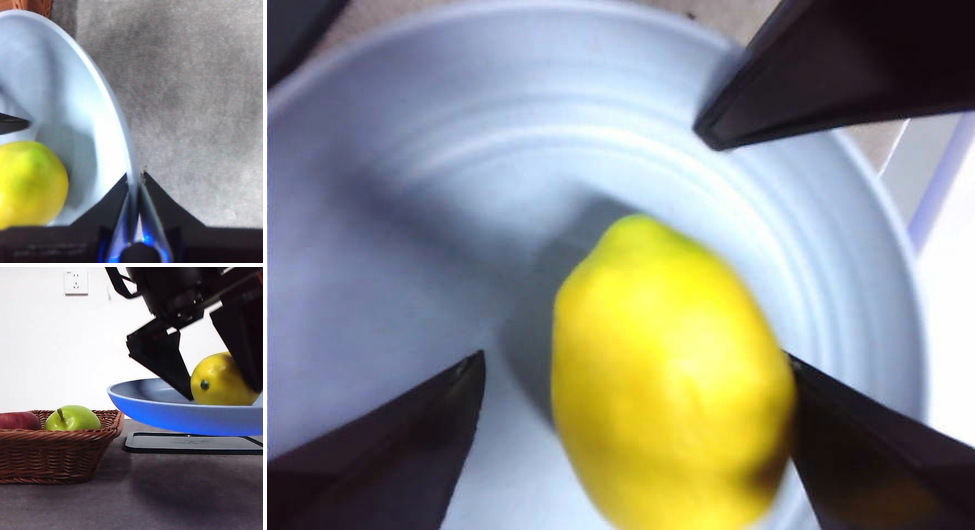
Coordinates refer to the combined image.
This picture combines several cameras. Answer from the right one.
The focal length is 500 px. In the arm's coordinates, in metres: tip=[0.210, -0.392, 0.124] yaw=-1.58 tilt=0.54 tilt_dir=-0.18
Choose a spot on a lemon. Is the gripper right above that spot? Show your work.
Lemon: pixel (665, 387)
Going straight down, the gripper lands at: (633, 386)
Gap right in the image ≈ 0.004 m
Gap up in the image ≈ 0.002 m
Image right, in the arm's axes = (cos(yaw), sin(yaw)) = (cos(-1.58), sin(-1.58)) = (-0.009, -1.000)
Image up, in the arm's axes = (-sin(yaw), cos(yaw)) = (1.000, -0.009)
Move = gap right × image right + gap up × image up = 0.004 × (-0.009, -1.000) + 0.002 × (1.000, -0.009) = (0.002, -0.004) m
New position = tip + move = (0.210, -0.392) + (0.002, -0.004) = (0.212, -0.396) m
Length of the move = √(0.002² + (-0.004)²) = 0.004 m
Lined up (within 0.02 m)? 0.004 < 0.02, so yes
